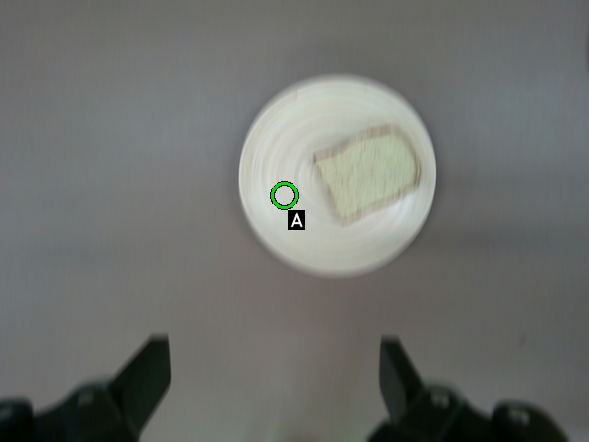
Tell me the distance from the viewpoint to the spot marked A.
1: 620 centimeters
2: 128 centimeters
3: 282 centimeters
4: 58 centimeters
4
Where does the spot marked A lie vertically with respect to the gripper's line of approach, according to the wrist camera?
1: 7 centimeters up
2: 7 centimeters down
1
